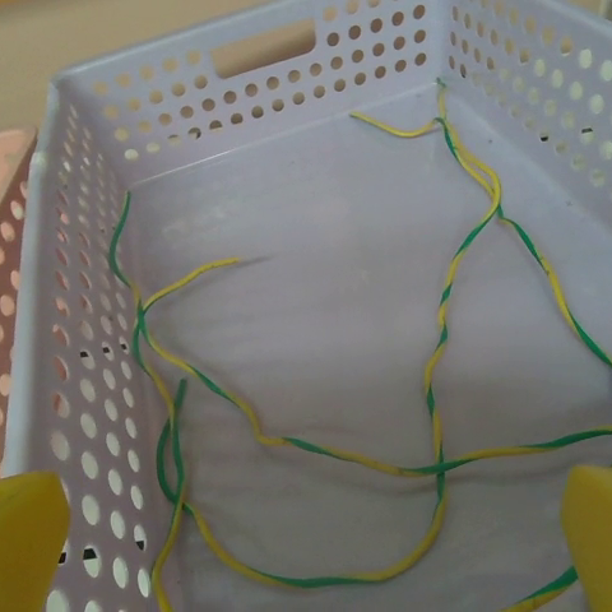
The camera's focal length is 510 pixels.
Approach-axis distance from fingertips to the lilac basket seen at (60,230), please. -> 14.6 cm
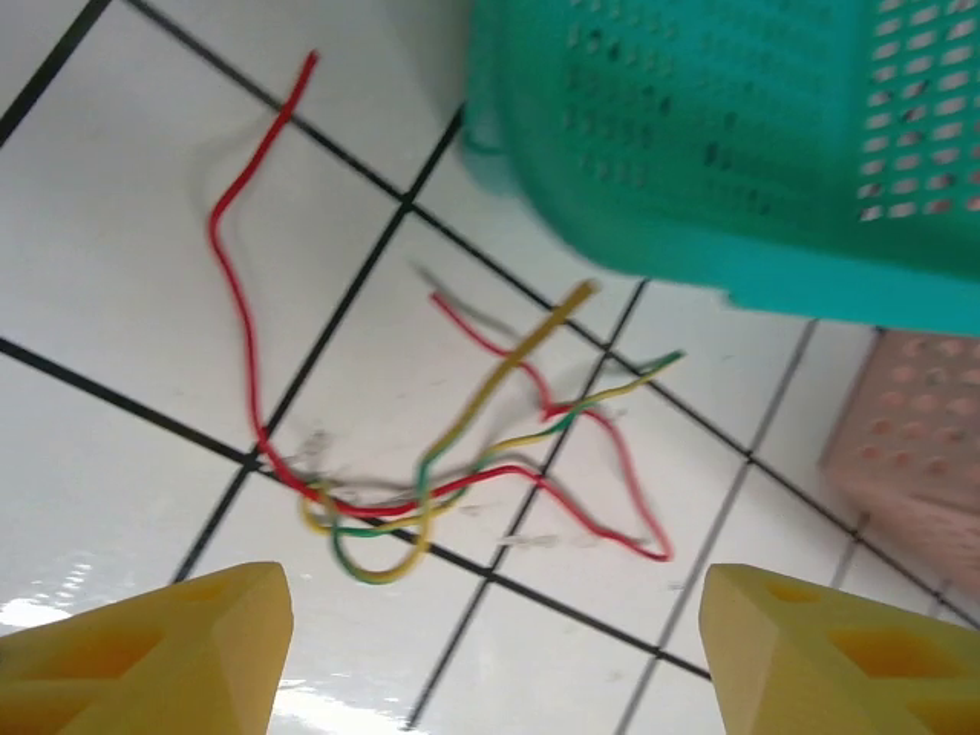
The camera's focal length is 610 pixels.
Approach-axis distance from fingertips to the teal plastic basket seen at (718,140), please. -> 20.8 cm
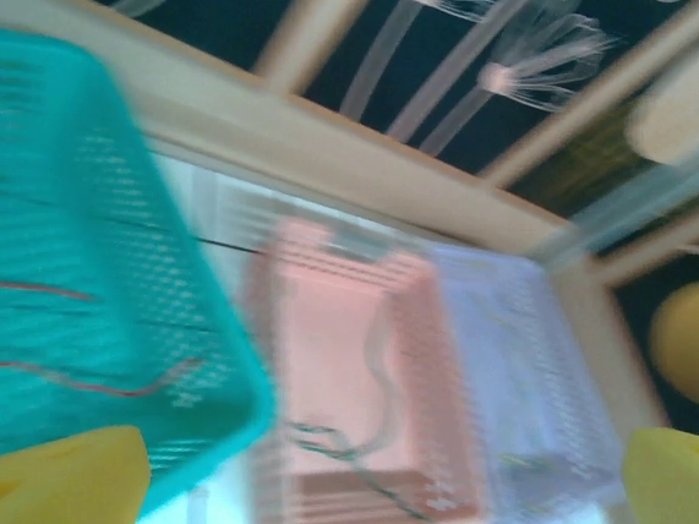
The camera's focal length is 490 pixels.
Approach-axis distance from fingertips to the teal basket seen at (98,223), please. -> 32.5 cm
